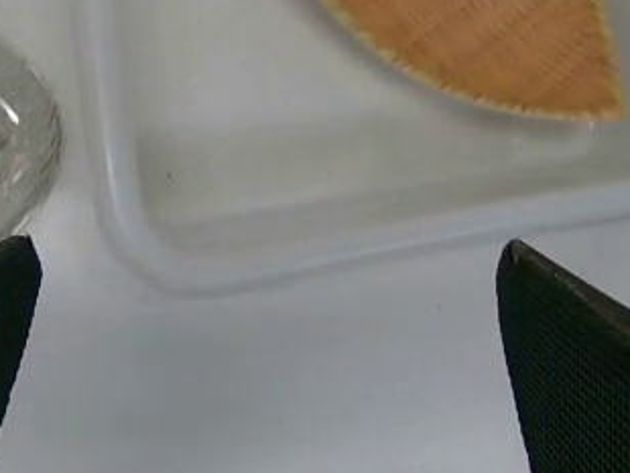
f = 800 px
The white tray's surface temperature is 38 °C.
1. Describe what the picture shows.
Two dark gripper fingers reach in over a white surface, where a shallow white tray holds an orange-tan item with a woven look and a clear, shiny object sits to the left.
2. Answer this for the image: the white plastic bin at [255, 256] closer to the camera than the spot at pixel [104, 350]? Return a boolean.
True
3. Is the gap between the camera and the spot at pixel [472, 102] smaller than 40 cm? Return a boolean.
False
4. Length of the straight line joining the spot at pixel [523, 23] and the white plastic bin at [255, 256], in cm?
Straight-line distance, the spot at pixel [523, 23] to the white plastic bin at [255, 256]: 29 cm.
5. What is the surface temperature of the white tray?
The white tray's surface temperature is 38 °C.
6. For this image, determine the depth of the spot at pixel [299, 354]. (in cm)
Relative to the camera, the spot at pixel [299, 354] sits at a depth of 47 cm.
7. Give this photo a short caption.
Woven-looking orange item in a white tray
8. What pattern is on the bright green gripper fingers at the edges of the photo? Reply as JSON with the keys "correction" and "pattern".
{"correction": "The gripper fingers are black, not bright green.", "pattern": "a fine grid-like texture"}
